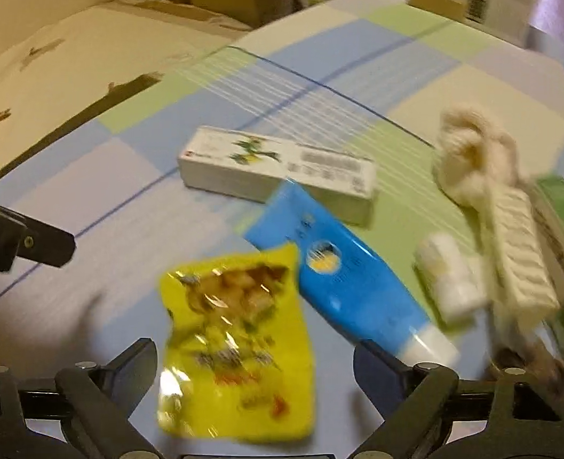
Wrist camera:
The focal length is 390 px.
> I'm trying to figure out how much farther back the white medicine box near (278, 169) is than the blue tube near (342, 276). Any idea? Use centimetres.
approx. 3.4 centimetres
> I'm trying to figure out how much farther back the point at (158, 47) is than the small white bottle near (449, 276). Any idea? Use centimetres.
approx. 80.2 centimetres
> I'm trying to figure out how much farther back the checked tablecloth near (129, 180) is than the yellow snack pouch near (241, 340). Any idea? Use centimetres.
approx. 8.7 centimetres
> I'm trying to figure out how much farther back the point at (356, 303) is than the point at (182, 403). Any idea? Use centimetres.
approx. 2.6 centimetres
> I'm trying to figure out how much farther back the point at (85, 28) is than the point at (390, 377). Any idea? Use centimetres.
approx. 106.0 centimetres
> Is it the case that the point at (225, 123) is closer to the camera than the point at (354, 25)?
yes
> Judging from the image, how far is the checked tablecloth near (129, 180) from the yellow snack pouch near (241, 340)? Use centimetres.
approx. 15.2 centimetres
> How far apart, point to point, are the point at (182, 403) and the blue tube near (342, 276)? Use centimetres.
approx. 10.2 centimetres
